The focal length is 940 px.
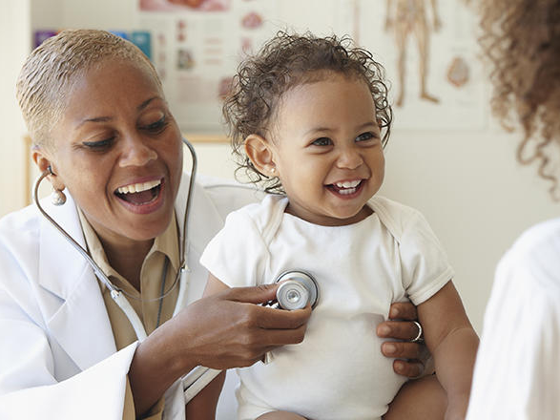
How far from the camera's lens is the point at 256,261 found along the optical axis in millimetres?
1328

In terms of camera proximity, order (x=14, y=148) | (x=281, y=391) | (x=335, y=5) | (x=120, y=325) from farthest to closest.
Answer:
(x=335, y=5)
(x=14, y=148)
(x=120, y=325)
(x=281, y=391)

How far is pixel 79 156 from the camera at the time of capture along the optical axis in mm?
1588

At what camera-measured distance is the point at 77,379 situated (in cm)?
141

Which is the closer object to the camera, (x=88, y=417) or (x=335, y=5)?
(x=88, y=417)

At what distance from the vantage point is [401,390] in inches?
53.4

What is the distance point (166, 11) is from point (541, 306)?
11.2ft

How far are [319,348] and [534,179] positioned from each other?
2.36 m

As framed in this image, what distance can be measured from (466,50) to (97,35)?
2.64 m

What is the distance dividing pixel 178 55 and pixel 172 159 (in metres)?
2.39

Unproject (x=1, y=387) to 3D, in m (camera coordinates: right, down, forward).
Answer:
(-0.42, 0.27, 1.47)

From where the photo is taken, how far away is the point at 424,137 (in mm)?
4019

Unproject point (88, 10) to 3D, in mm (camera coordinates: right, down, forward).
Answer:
(-783, -819, 3910)

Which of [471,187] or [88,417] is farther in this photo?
[471,187]

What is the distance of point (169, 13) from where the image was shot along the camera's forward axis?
155 inches

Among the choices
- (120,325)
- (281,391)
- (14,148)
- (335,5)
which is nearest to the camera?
(281,391)

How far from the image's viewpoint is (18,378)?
4.84 feet

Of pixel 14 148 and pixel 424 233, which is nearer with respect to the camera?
pixel 424 233

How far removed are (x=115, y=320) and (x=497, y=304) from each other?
1035 millimetres

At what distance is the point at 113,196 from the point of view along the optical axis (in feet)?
5.32

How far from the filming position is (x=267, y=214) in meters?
1.35

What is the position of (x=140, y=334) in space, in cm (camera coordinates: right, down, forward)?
(-23, 21, 159)

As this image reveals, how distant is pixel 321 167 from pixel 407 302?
0.23 m
